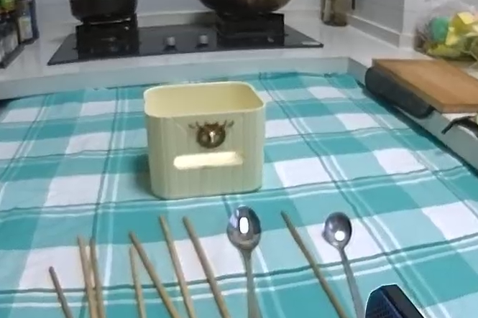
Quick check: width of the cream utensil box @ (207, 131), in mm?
154 millimeters
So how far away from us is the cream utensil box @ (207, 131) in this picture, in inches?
22.5 inches
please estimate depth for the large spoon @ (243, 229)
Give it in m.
0.518 meters
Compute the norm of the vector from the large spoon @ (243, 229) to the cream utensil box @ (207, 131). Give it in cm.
13.7 centimeters
